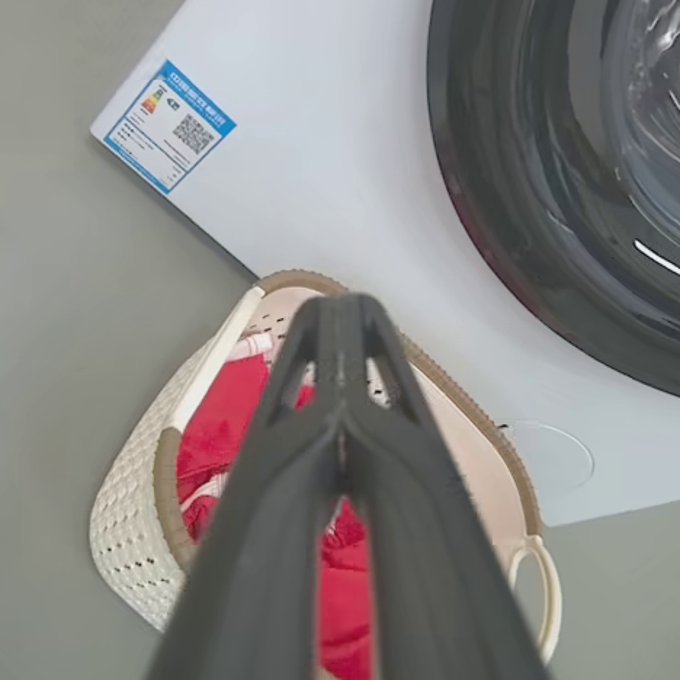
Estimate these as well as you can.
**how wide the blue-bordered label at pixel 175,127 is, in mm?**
Around 64 mm across.

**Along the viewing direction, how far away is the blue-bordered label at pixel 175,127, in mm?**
Approximately 531 mm.

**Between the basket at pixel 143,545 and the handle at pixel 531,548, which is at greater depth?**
The handle lies farther out.

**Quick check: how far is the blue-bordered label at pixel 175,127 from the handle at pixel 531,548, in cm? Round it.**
41 cm or so.

